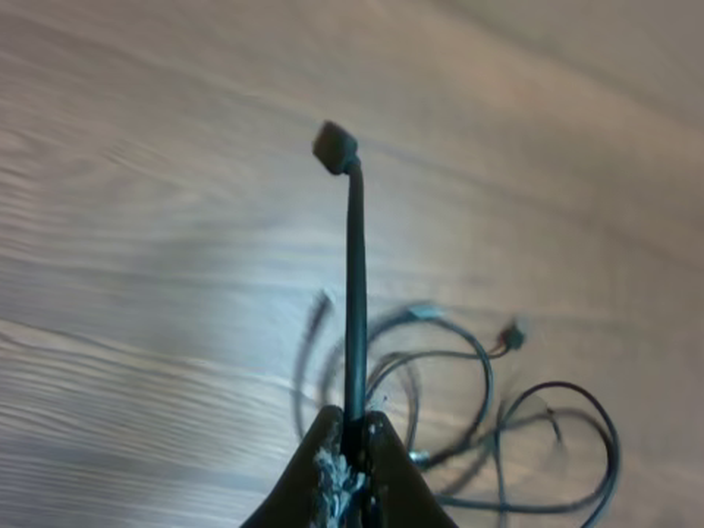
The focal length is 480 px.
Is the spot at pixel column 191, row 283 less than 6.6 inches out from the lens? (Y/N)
N
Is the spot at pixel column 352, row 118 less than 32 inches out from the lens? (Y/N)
Y
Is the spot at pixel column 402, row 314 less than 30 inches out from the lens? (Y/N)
Y
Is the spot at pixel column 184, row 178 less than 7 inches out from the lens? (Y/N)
N
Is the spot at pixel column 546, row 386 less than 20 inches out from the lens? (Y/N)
Y
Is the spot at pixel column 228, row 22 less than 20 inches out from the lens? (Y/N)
Y
